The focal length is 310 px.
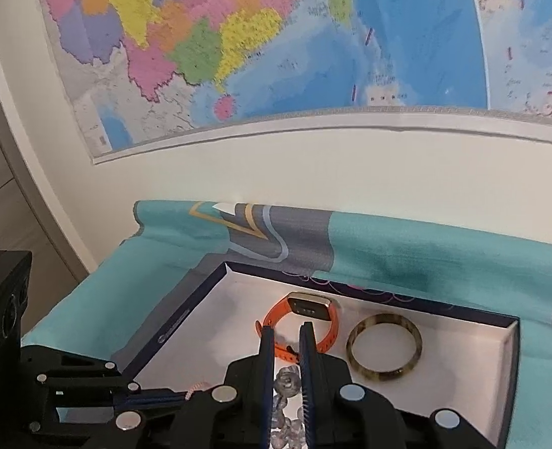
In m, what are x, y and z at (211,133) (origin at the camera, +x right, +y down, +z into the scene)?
(-0.084, -0.119, 0.384)

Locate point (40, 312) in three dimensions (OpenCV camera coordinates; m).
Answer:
(-1.121, 0.377, 1.103)

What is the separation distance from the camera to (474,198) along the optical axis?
236mm

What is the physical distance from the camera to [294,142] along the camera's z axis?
323 millimetres

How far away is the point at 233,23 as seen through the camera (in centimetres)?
27.0

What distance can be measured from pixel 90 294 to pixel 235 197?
0.280 m

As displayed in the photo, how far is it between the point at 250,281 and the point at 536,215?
0.970ft

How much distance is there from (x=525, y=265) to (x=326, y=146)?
8.83 inches

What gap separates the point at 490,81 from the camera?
0.576ft

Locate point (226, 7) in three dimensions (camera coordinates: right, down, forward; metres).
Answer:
(-0.052, -0.227, 0.261)

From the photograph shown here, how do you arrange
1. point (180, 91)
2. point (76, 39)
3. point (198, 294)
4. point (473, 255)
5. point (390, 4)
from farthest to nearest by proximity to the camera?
1. point (76, 39)
2. point (180, 91)
3. point (198, 294)
4. point (473, 255)
5. point (390, 4)

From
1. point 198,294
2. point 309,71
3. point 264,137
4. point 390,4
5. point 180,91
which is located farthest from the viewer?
point 180,91

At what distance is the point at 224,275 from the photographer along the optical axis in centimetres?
34.0

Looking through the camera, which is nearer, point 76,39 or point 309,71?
point 309,71

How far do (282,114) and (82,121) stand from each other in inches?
21.68

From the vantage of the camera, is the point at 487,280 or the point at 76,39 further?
the point at 76,39

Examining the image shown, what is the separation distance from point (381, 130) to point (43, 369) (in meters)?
0.324

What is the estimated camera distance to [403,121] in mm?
240

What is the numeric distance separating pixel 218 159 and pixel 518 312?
394 mm

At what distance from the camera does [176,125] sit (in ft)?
1.356

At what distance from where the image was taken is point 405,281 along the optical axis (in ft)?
0.963

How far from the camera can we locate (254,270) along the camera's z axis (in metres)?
0.322

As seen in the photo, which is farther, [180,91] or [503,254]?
[180,91]
